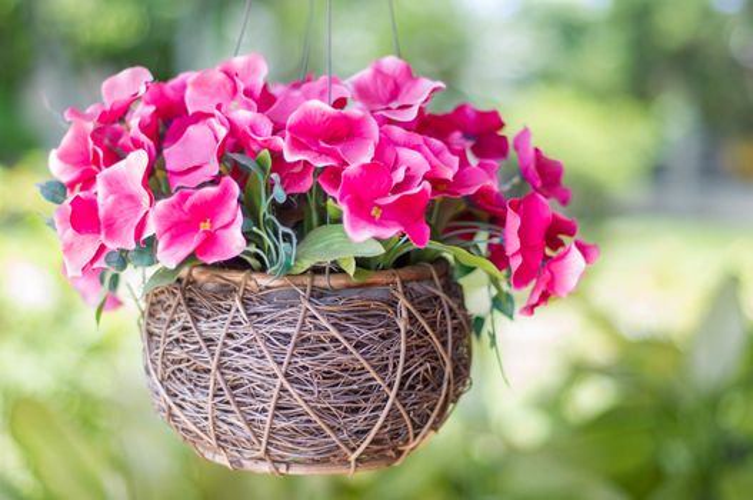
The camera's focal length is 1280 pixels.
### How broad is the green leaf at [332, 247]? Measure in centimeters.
2.5 centimeters

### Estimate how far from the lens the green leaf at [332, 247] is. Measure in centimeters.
92.2 centimeters

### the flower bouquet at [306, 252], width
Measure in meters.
0.406 meters

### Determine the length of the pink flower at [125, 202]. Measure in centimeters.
7.0 centimeters

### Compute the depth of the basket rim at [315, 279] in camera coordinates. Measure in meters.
0.957 meters

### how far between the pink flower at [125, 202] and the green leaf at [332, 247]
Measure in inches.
6.2 inches

